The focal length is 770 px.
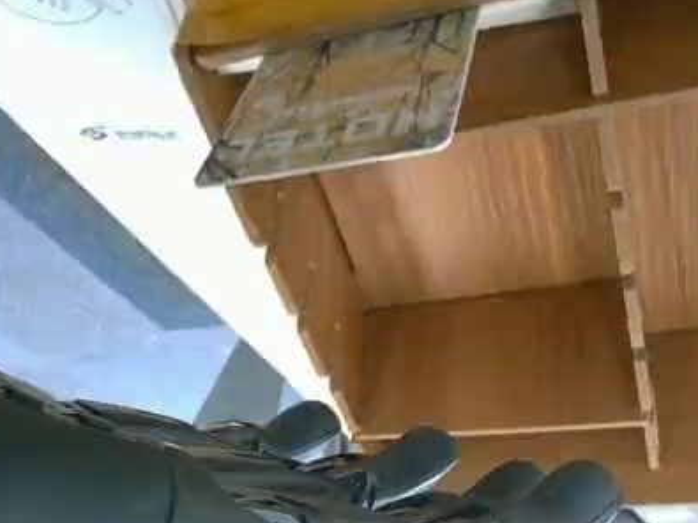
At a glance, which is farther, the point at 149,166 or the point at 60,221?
the point at 60,221

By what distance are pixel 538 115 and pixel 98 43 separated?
0.15 metres

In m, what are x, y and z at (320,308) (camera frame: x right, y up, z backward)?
(-0.009, -0.016, -0.257)

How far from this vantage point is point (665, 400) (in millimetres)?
253

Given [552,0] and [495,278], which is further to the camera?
[495,278]

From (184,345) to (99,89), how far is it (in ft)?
6.88

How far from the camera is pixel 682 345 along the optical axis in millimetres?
260

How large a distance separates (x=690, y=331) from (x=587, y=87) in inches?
4.89

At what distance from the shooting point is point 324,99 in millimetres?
166

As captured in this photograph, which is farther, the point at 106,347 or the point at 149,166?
the point at 106,347

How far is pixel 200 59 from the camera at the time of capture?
199mm

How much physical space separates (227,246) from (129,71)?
14.1 centimetres

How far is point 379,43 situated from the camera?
0.18 metres

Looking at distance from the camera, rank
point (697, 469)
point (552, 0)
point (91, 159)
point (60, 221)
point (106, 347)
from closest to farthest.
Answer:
1. point (552, 0)
2. point (697, 469)
3. point (91, 159)
4. point (60, 221)
5. point (106, 347)

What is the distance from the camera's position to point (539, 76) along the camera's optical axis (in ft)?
0.62

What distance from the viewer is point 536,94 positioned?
0.18 m

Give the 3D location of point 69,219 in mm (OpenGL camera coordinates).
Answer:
(-630, 93, -1805)

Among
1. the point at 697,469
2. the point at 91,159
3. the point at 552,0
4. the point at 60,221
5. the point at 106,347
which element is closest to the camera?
the point at 552,0

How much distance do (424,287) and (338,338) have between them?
0.04 m

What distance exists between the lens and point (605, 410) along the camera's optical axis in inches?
9.17

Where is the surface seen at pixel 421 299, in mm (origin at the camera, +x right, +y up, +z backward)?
(27, -14, -284)

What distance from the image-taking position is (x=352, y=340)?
0.908 ft
